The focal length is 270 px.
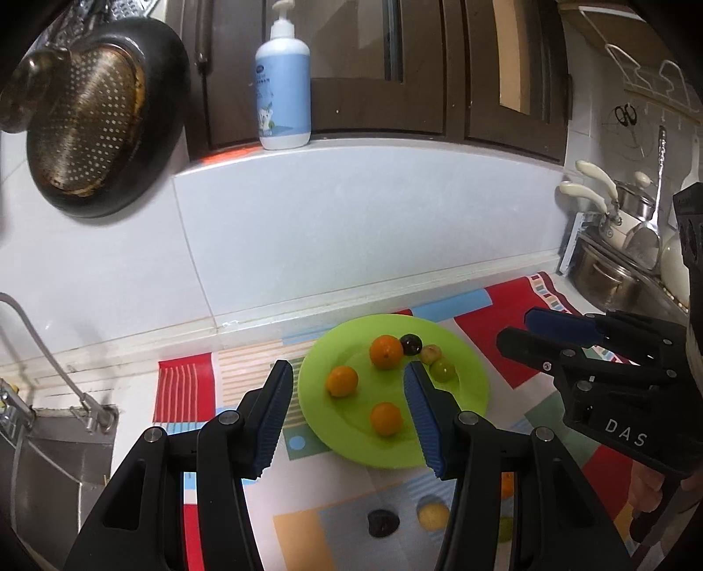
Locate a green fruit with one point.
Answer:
(443, 370)

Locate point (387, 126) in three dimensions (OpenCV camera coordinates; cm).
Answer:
(5.5, -23.9, 31.7)

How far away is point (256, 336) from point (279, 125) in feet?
0.854

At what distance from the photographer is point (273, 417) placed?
83 millimetres

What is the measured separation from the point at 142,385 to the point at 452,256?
20.17 inches

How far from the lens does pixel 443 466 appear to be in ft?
0.203

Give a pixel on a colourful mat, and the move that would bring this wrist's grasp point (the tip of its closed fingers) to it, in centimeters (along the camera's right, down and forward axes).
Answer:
(185, 387), offset (-20.9, 8.0, 15.7)

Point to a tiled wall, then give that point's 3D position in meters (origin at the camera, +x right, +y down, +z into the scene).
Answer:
(352,237), at (0.005, -0.074, 0.326)

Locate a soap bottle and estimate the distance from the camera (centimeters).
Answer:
(284, 88), 20.6 centimeters

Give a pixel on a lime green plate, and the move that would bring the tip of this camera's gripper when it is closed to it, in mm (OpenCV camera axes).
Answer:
(466, 387), offset (138, 69, 152)

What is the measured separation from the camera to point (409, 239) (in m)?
0.354

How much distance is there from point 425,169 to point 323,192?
0.438 ft

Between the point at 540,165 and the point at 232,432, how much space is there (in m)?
0.559

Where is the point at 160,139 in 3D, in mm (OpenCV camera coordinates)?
(-173, -147, 171)

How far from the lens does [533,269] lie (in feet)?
1.535

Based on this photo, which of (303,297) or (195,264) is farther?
(303,297)

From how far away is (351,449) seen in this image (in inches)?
8.92

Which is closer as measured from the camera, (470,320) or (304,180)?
(304,180)

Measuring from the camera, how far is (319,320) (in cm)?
36.1

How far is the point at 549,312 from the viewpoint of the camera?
0.140 meters

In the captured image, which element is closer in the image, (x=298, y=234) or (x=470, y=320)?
(x=298, y=234)

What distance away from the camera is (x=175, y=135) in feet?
0.601

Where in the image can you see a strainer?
[97,114]
